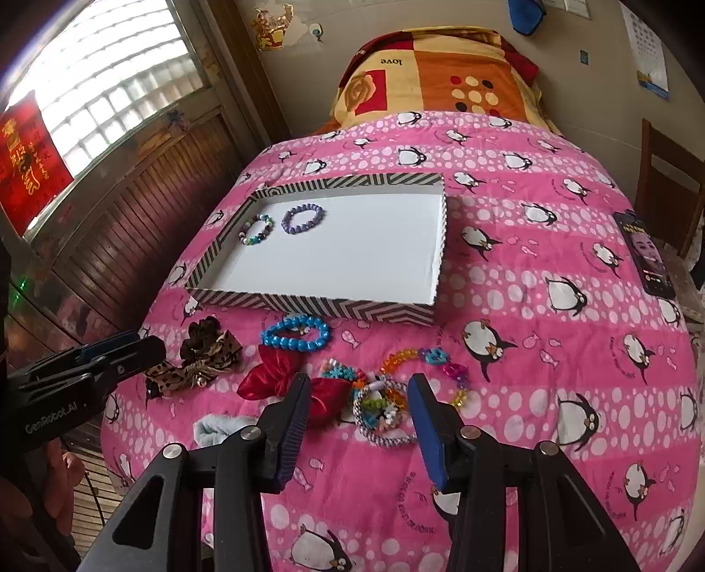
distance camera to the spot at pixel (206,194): 24.4 inches
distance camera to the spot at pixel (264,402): 9.7 inches
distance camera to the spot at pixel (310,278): 12.6 inches
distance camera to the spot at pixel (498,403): 7.6 inches
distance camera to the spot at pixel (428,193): 14.0 inches
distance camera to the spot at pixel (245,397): 9.0 inches
